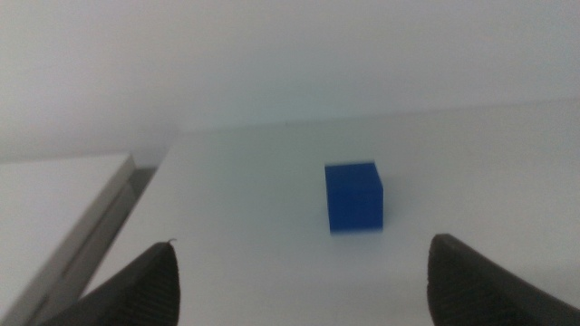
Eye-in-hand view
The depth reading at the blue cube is 0.37 m.
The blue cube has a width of 0.05 m.
